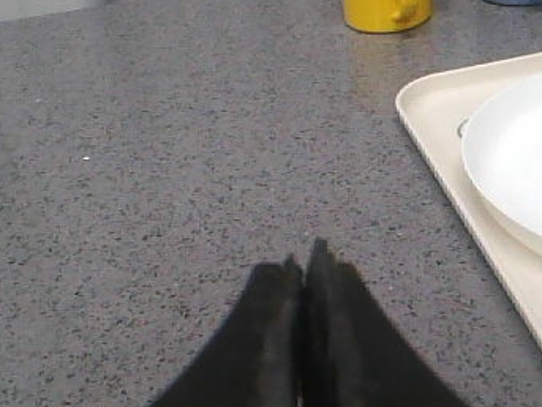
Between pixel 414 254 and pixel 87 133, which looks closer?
pixel 414 254

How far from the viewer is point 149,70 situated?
574 millimetres

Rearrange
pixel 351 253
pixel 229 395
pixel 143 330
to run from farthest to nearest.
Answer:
pixel 351 253 > pixel 143 330 > pixel 229 395

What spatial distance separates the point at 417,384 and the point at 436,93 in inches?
15.93

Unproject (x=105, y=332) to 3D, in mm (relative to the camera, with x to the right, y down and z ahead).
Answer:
(-71, 55, 342)

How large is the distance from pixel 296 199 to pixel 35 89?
0.27m

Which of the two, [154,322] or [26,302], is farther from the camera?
[26,302]

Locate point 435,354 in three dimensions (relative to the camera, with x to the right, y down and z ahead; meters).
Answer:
(0.064, 0.058, 0.303)

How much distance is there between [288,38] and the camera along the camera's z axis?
0.59 m

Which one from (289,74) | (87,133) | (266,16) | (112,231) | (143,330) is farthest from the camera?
(266,16)

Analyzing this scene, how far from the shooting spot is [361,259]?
35.5 centimetres

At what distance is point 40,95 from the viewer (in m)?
0.56

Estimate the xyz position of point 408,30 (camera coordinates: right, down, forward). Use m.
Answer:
(0.103, -0.129, 0.568)

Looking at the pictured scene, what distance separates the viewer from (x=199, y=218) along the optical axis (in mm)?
401

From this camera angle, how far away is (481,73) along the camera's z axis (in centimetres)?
47.3

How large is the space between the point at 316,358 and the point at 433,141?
34.2cm

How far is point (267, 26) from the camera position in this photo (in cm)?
61.8

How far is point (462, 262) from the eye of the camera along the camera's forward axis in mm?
343

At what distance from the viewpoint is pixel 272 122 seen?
47.8cm

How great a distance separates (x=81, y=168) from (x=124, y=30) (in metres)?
0.23

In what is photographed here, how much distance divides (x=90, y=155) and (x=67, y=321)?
150 mm

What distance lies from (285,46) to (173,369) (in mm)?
324

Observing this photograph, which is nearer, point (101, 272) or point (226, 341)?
point (226, 341)
